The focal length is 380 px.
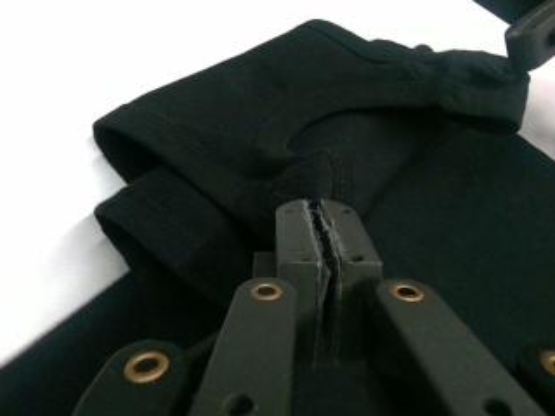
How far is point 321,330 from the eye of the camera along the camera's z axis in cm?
8.4

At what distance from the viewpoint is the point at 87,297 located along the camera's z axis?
14.9cm

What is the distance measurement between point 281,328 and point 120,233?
0.107m

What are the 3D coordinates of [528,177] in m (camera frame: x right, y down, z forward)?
(0.195, -0.024, 0.290)

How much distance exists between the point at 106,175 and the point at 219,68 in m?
0.085

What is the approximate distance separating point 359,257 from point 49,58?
0.213m

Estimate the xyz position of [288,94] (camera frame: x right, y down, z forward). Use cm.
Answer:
(0.6, -6.3, 21.0)

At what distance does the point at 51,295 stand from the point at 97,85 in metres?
0.120

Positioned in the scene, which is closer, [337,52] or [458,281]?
[458,281]

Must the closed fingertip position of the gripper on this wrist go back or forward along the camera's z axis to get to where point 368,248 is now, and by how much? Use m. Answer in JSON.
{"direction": "back", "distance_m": 0.027}

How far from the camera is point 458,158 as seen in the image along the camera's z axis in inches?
10.74

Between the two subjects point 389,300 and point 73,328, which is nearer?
point 389,300

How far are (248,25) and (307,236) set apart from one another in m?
0.244

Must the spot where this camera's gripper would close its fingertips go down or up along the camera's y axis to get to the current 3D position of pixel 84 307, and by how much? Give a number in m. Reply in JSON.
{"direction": "down", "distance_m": 0.031}

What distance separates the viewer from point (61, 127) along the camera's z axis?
0.611 ft

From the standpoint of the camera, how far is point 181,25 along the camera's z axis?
0.259 metres

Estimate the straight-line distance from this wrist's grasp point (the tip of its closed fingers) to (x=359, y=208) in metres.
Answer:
0.104

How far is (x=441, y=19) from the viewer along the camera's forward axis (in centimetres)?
40.3

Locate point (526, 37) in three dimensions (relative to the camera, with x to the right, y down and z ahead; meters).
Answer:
(0.134, -0.092, 0.200)

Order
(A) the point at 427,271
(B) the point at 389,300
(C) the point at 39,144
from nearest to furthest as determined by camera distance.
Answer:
1. (B) the point at 389,300
2. (C) the point at 39,144
3. (A) the point at 427,271

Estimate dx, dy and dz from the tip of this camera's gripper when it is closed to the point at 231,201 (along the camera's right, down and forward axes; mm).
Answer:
(-30, -10, 47)

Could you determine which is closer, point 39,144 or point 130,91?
point 39,144

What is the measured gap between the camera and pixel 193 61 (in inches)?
9.54

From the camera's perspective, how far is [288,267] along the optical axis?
0.081 m

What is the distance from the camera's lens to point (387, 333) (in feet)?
0.216

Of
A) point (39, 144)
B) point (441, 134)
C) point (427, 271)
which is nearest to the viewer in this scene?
point (39, 144)
